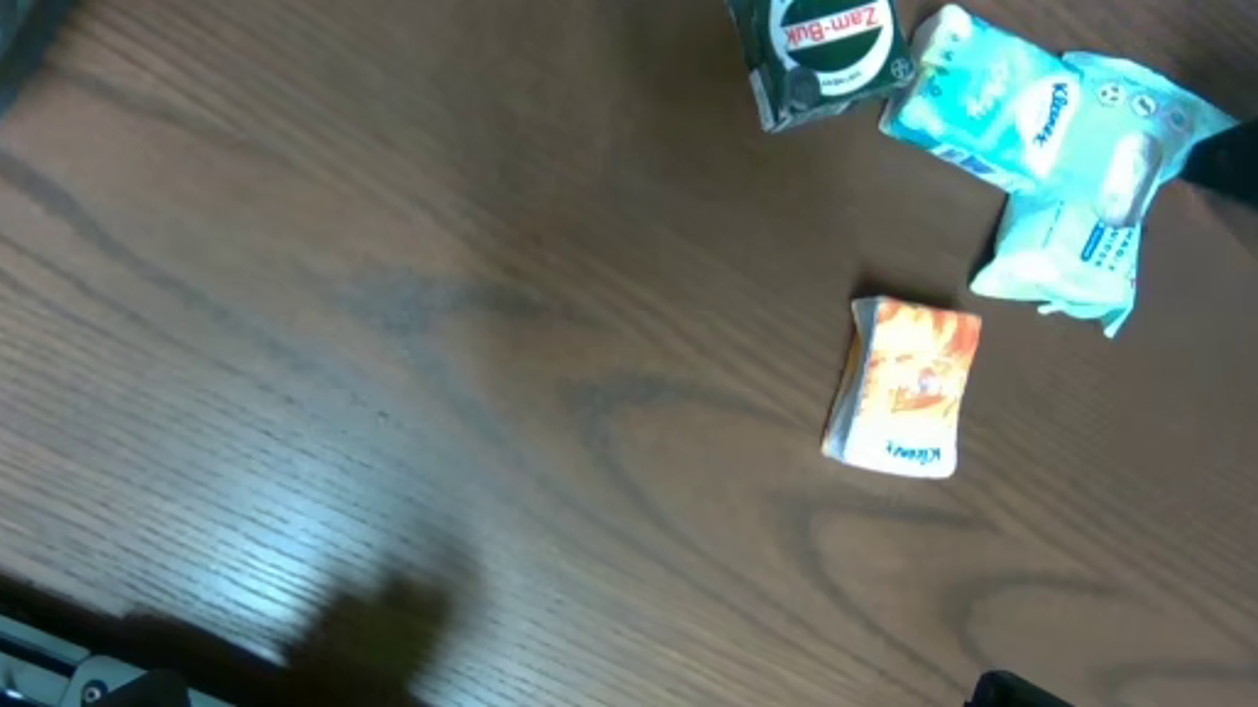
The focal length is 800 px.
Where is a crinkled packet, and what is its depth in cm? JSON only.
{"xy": [916, 343], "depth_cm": 33.6}
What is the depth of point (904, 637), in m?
0.383
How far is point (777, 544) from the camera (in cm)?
36.8
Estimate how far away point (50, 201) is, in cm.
30.7
